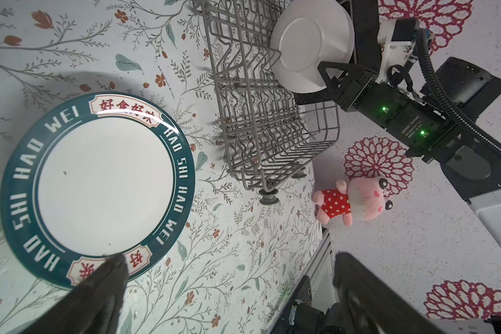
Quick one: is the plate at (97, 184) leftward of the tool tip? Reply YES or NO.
YES
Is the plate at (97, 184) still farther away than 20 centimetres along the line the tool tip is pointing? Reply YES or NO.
NO
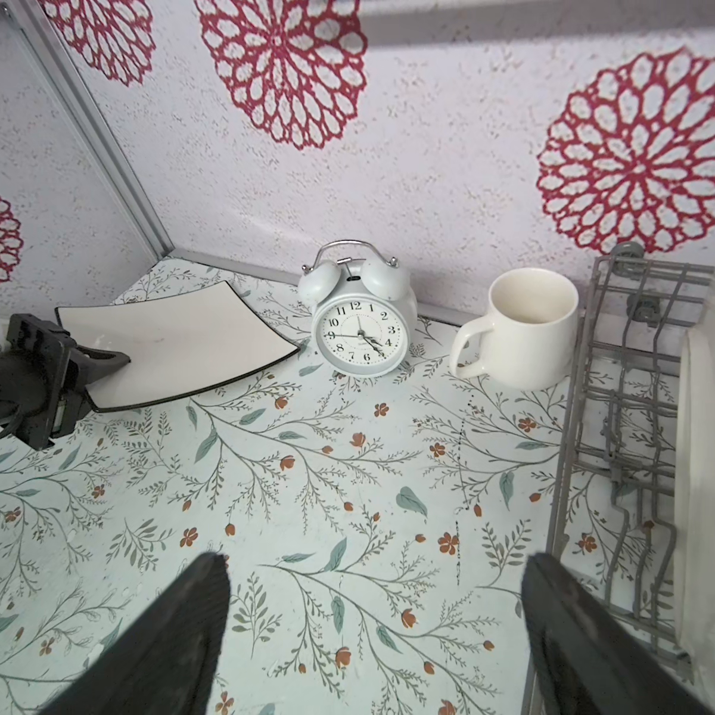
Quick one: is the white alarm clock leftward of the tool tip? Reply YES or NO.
YES
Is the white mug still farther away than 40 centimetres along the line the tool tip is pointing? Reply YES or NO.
NO
